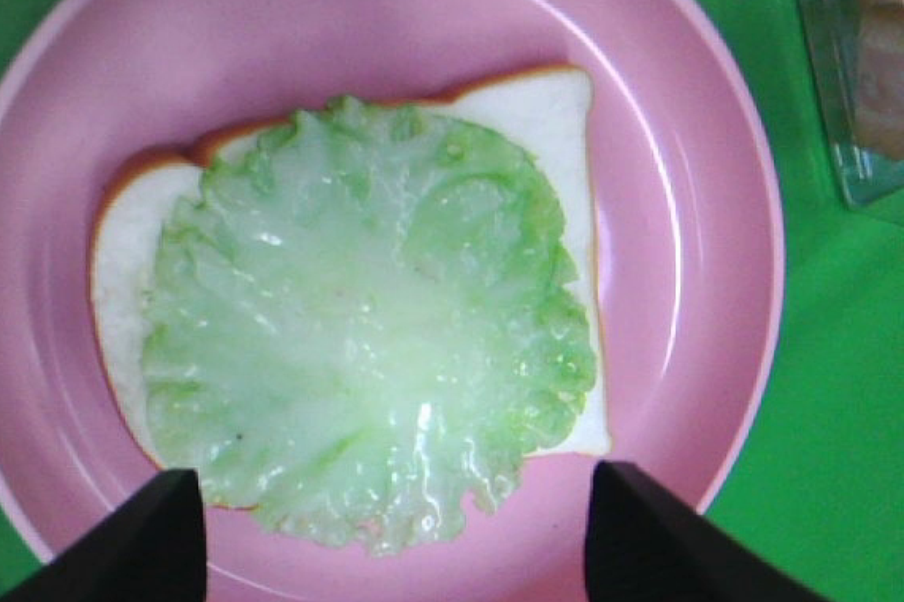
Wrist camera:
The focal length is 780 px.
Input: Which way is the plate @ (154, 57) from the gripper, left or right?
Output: left
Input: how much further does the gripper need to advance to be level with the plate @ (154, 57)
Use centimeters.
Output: 9.1
